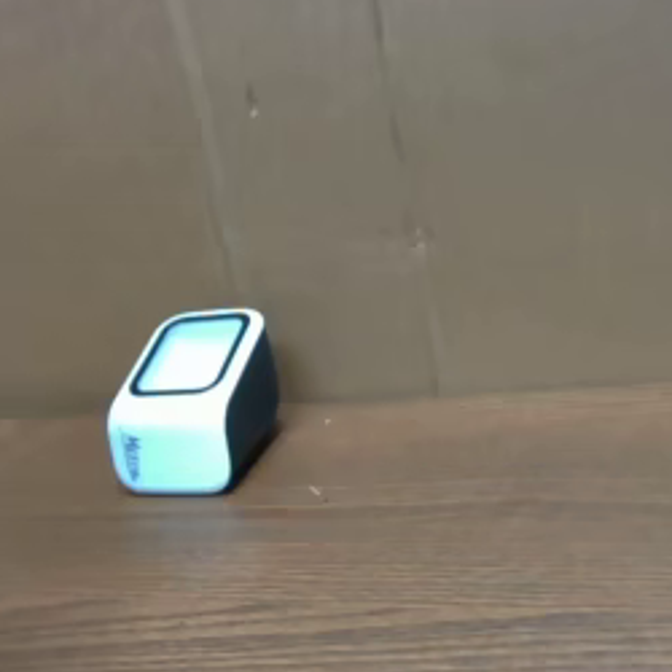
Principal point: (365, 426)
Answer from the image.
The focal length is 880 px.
In meters, what is the displacement from the camera's optical center to the scanner? Use the axes x right, y down, z forward.
(-0.112, -0.019, 0.570)
